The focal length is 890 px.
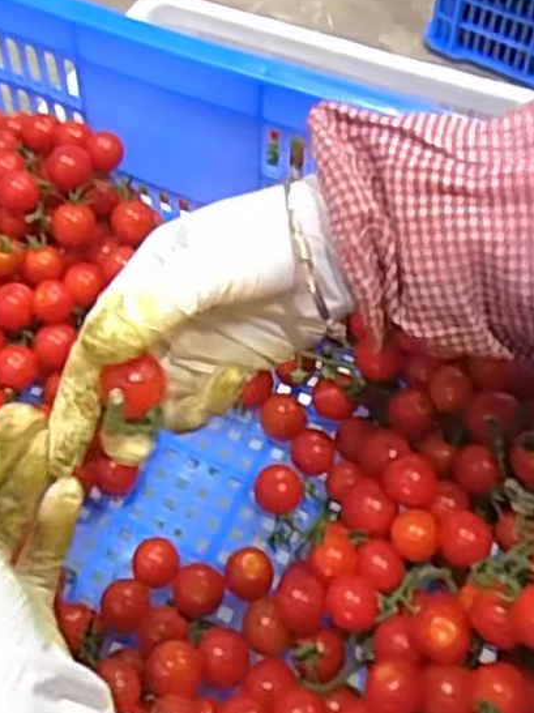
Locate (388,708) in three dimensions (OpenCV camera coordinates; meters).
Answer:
(0.048, 0.139, 0.392)

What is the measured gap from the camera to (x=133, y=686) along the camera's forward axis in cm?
41.2

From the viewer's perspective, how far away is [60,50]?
496mm

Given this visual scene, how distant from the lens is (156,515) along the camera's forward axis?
19.41 inches

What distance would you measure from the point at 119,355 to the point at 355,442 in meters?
0.21

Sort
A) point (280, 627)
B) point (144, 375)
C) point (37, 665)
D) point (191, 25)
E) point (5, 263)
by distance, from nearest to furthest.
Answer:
point (37, 665), point (144, 375), point (280, 627), point (5, 263), point (191, 25)

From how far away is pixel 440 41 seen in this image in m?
1.20

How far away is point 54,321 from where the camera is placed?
0.51 meters

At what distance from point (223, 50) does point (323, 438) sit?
0.707 feet

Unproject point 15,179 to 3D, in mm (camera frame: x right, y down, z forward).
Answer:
(-147, -103, 500)

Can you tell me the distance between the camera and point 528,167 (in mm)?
321

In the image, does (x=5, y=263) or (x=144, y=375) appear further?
(x=5, y=263)

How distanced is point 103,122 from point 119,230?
69 millimetres

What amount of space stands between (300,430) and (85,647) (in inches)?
5.93

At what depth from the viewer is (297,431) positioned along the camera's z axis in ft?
1.63

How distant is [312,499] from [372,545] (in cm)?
5.4

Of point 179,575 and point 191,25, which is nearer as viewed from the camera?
point 179,575

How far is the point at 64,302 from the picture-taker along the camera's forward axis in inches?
19.84

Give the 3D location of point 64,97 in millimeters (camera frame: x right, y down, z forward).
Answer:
(-128, -162, 534)

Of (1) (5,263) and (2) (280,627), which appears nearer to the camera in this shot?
(2) (280,627)

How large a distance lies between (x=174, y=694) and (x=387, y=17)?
109.5 cm

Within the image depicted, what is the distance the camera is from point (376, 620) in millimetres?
421

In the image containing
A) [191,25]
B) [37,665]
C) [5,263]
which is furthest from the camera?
[191,25]
